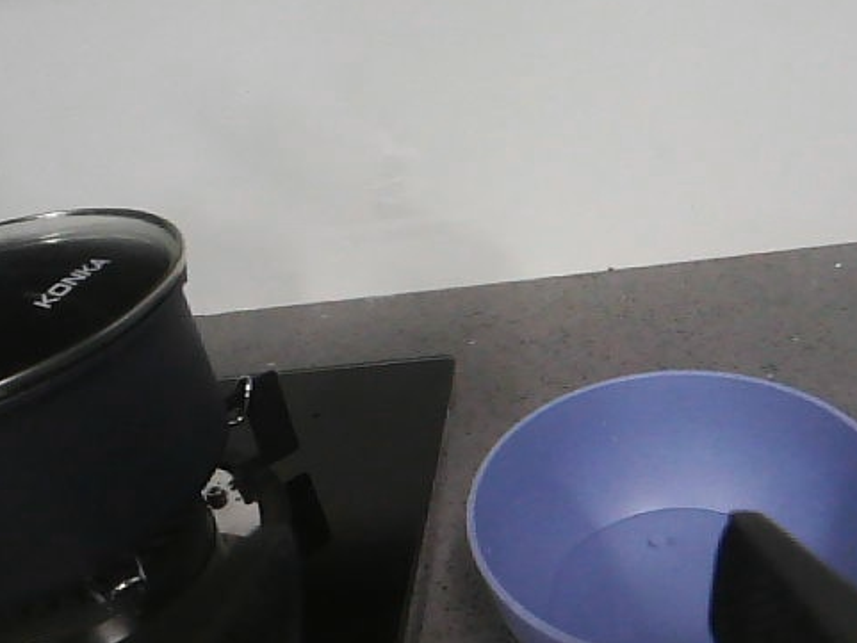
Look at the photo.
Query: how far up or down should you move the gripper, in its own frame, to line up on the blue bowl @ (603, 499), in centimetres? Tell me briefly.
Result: Move 12.7 cm down.
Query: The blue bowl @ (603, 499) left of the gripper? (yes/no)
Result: no
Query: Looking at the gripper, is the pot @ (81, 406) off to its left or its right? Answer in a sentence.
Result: To grasp the pot, the jaws have to slide left.
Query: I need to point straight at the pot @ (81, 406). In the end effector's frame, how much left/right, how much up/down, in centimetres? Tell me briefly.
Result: The gripper should go 14.3 cm left and 5.3 cm down.
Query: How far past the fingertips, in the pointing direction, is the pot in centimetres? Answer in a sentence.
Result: The remaining forward travel before the fingers are even with the pot is 17.2 cm.
